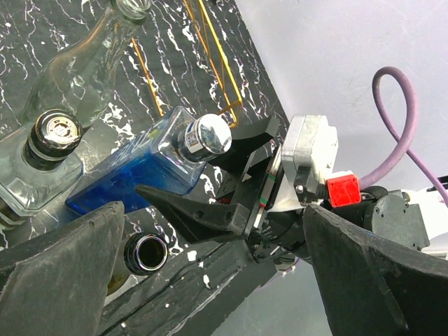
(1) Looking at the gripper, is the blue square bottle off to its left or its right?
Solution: left
